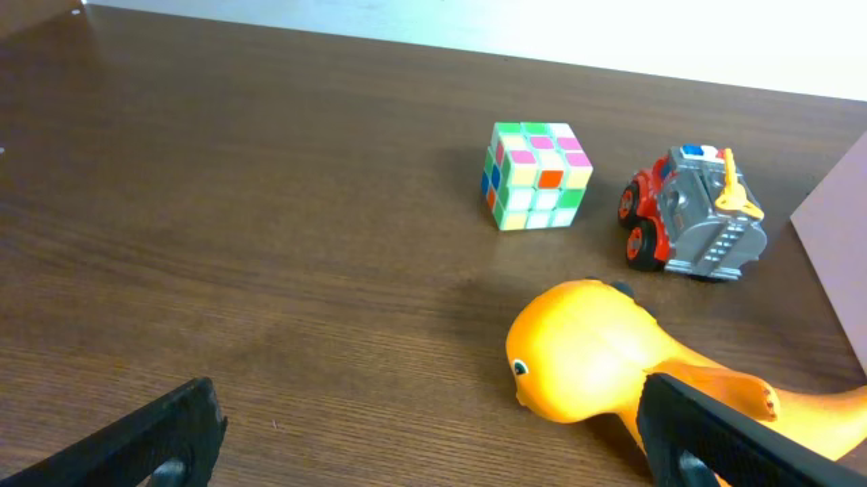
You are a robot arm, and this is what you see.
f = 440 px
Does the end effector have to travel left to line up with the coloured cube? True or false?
false
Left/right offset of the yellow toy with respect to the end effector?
right by 68mm
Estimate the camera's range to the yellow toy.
around 192mm
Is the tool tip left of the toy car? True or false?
true
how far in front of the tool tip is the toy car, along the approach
around 174mm
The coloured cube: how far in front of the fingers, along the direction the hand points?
around 213mm
